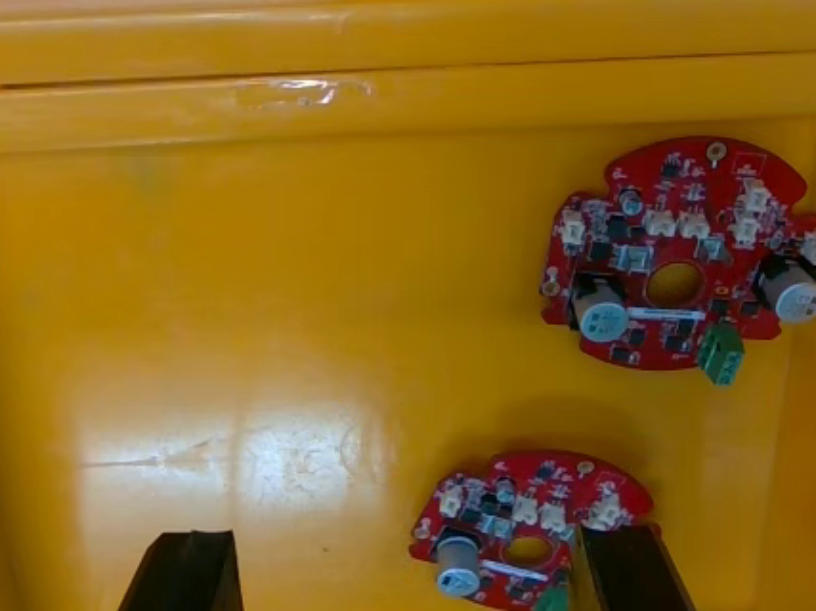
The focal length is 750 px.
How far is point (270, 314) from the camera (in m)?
0.262
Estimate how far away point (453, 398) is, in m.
0.275
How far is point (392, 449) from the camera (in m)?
0.282
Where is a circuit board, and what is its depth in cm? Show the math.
Pixel: (717, 220)
Endpoints: (547, 299), (792, 212)
Apparent size = sqrt((792 - 547)^2 + (299 - 212)^2) = 260 px
Physical size: about 8.4 cm
Depth = focal length * physical size / apparent size = 750 * 8.4 / 260 = 24.2 cm
